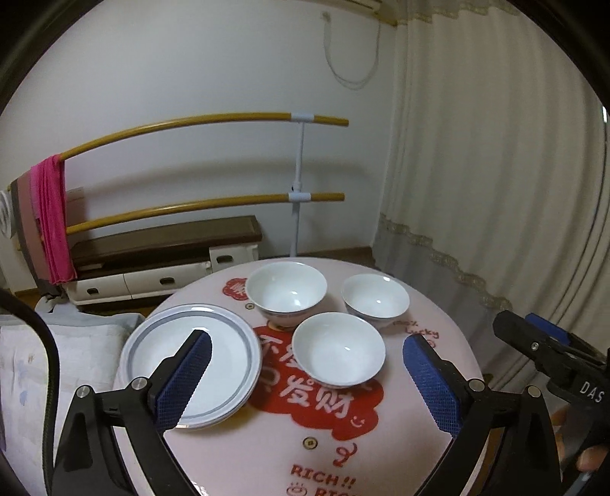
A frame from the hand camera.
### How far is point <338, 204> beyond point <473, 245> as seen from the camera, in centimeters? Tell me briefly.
My estimate is 73.7 cm.

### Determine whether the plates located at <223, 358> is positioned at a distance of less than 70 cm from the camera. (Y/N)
Y.

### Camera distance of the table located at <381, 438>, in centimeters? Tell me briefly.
It's 21.4 cm away.

